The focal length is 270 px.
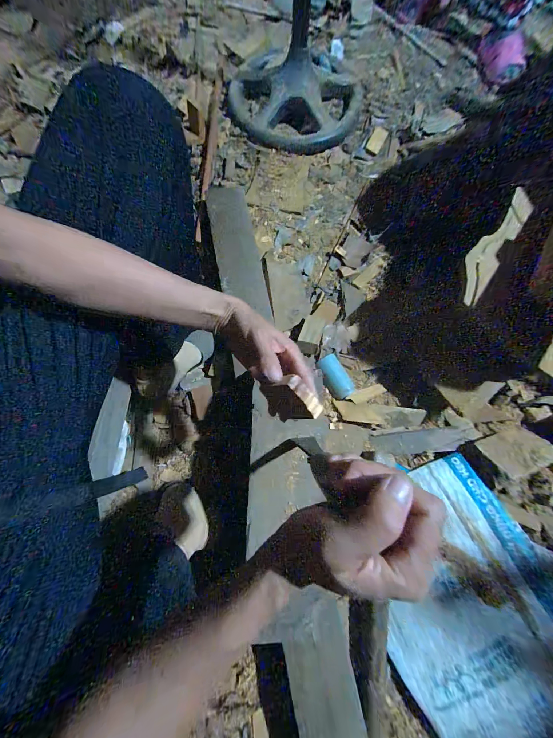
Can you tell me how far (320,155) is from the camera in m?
0.75

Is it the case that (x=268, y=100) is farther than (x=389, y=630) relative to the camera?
Yes

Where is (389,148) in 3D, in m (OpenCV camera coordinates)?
(0.324, -0.635, 0.774)

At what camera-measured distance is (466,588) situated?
1.512 feet

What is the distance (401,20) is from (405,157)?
20.62 inches

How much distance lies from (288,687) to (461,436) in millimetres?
527

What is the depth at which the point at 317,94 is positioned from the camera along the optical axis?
741mm

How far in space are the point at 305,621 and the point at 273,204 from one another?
82.7 centimetres

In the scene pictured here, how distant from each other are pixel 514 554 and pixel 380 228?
754mm

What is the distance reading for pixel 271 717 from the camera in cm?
41.2

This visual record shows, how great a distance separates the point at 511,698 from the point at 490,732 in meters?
0.06

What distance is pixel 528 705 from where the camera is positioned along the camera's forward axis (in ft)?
1.27

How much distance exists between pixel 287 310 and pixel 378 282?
10.44 inches

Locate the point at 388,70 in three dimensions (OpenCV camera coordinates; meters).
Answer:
(0.346, -0.925, 0.834)

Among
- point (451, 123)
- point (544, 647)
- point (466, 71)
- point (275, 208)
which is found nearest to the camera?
point (544, 647)

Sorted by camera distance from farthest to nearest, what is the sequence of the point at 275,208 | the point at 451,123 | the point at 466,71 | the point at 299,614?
the point at 466,71 > the point at 451,123 > the point at 275,208 > the point at 299,614

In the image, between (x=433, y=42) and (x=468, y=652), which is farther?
(x=433, y=42)

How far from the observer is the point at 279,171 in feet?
2.34

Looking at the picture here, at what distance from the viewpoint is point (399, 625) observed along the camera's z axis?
1.492 ft

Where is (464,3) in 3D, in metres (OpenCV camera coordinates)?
(0.580, -1.126, 0.829)

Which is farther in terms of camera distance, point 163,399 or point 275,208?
point 275,208

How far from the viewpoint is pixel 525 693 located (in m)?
0.39

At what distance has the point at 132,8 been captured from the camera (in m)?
0.81
